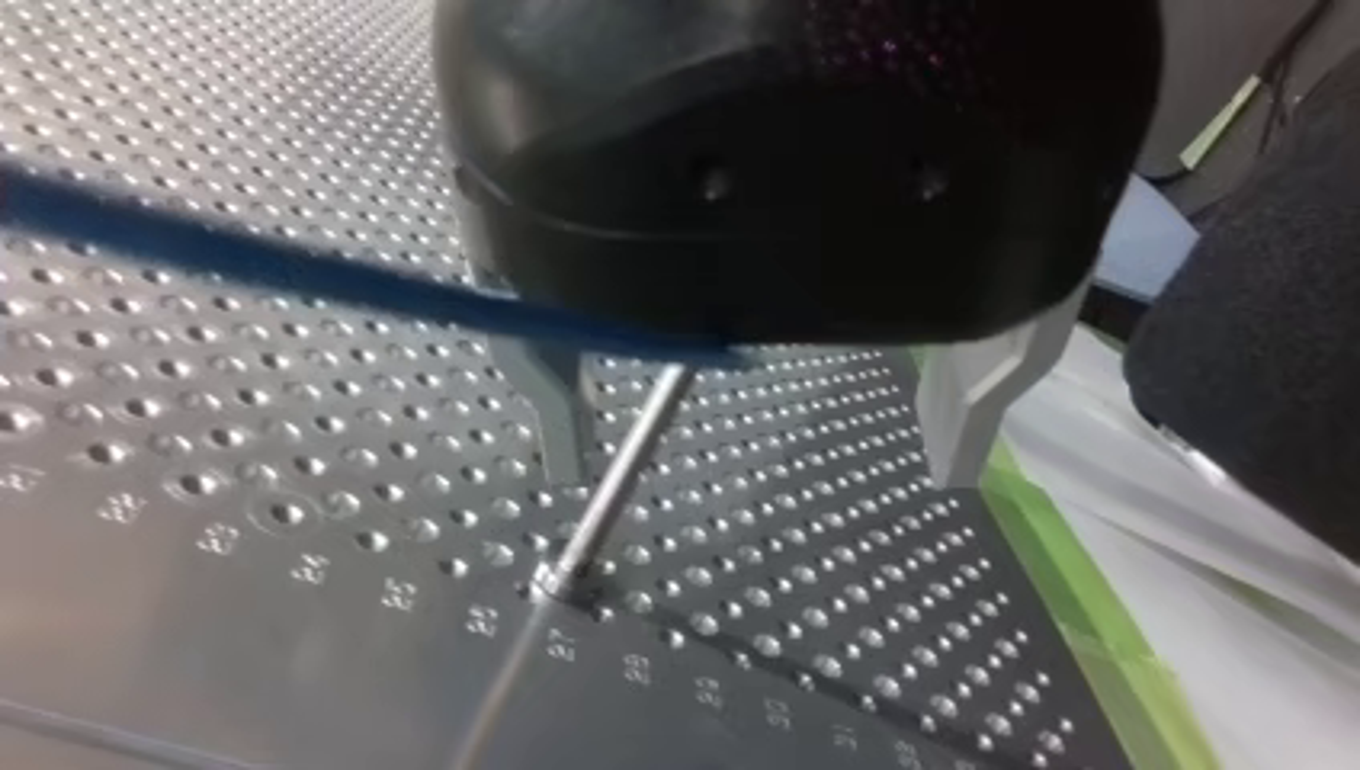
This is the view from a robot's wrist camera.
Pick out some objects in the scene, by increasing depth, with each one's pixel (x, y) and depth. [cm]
1. perforated metal board: [238, 527], 21.9 cm
2. metal rod: [671, 386], 22.6 cm
3. green tape: [1143, 701], 35.2 cm
4. green tape: [1210, 133], 122.9 cm

